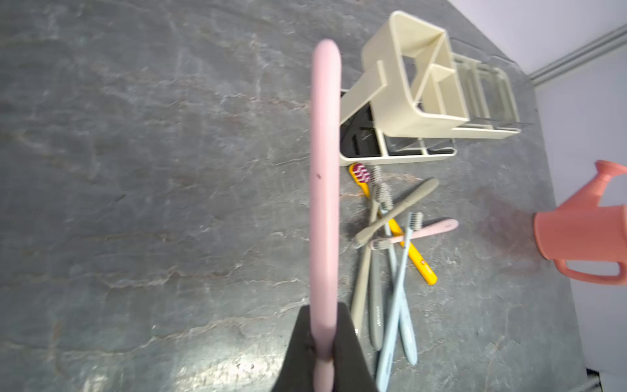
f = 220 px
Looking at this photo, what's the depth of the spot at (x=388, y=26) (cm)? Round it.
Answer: It's roughly 16 centimetres from the lens.
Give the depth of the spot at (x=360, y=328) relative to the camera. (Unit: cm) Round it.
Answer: Looks like 22 centimetres.
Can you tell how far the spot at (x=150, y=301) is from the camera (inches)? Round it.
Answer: Its depth is about 6 inches.
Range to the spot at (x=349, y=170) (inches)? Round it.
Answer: 10 inches, roughly.
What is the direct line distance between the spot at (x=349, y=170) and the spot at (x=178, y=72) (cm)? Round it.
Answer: 19 centimetres
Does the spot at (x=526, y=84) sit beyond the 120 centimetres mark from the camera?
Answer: no
